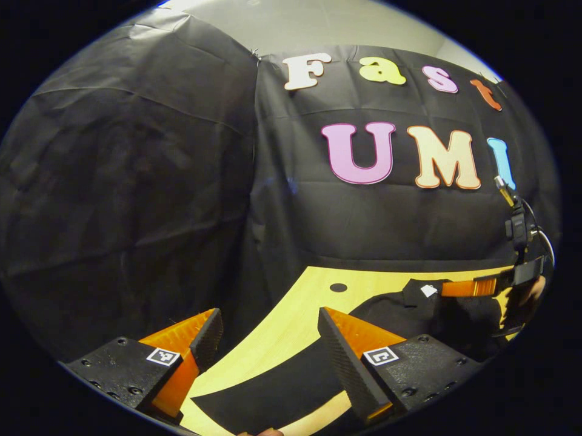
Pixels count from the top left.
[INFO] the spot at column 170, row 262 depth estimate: 382 millimeters
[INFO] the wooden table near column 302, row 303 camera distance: 432 millimeters
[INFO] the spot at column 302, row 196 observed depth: 849 millimeters
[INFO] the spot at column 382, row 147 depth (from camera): 655 millimeters
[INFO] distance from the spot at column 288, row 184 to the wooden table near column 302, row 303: 602 millimeters
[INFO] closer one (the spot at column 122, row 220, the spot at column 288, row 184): The spot at column 122, row 220
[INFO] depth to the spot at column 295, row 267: 932 millimeters
